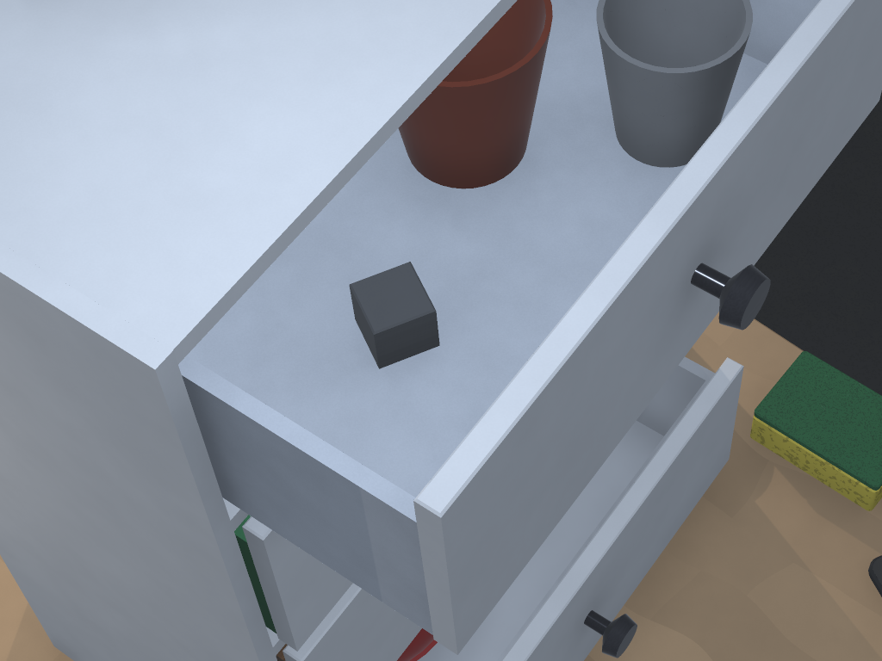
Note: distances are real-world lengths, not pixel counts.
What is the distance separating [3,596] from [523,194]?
55.0 cm

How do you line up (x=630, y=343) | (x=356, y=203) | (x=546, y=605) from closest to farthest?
1. (x=630, y=343)
2. (x=356, y=203)
3. (x=546, y=605)

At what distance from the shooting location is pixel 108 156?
2.285ft

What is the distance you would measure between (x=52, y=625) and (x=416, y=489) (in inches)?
17.97

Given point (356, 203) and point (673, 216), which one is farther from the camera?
point (356, 203)

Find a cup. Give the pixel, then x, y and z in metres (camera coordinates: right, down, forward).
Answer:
[670,98], at (0.103, -0.104, 0.791)

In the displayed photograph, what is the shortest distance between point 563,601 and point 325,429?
30.6cm

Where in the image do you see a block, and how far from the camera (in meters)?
[394,314], 0.770 meters

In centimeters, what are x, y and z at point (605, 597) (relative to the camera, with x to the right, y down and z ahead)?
(10.3, 16.7, 110.3)

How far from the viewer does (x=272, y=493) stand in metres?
0.71

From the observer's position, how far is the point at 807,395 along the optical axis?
1209mm

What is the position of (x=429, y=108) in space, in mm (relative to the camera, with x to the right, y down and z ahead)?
(-5, -98, 785)

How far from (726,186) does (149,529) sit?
0.30 metres

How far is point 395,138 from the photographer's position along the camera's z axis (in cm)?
86.4

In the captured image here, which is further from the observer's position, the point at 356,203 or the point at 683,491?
the point at 683,491

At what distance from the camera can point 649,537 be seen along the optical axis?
3.690 ft

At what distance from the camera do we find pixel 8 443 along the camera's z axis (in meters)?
0.85

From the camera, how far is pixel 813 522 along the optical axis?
1.20 m

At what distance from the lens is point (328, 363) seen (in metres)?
0.79
